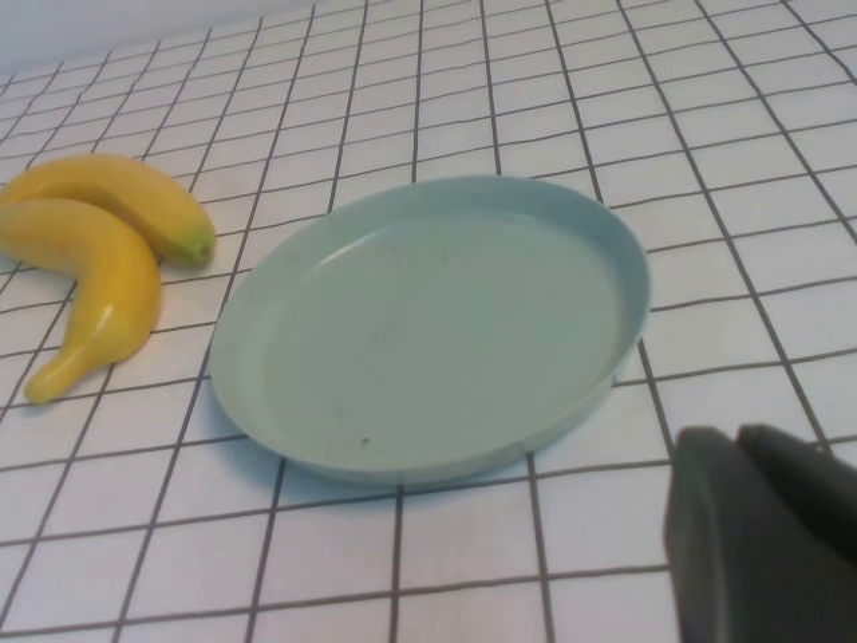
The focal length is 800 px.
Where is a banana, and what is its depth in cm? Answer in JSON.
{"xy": [60, 235], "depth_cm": 41.3}
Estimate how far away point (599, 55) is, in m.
0.513
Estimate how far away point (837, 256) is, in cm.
33.0
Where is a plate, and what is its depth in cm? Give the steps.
Position in the image: (438, 327)
Edge pixels: (215, 386), (649, 278)
Span in the image = sqrt((649 - 215)^2 + (386 - 278)^2) = 447 px
Actual span: about 17.9 cm
Distance = focal length * actual span / span in the image = 800 * 17.9 / 447 = 32.0 cm
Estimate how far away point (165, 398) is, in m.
0.350
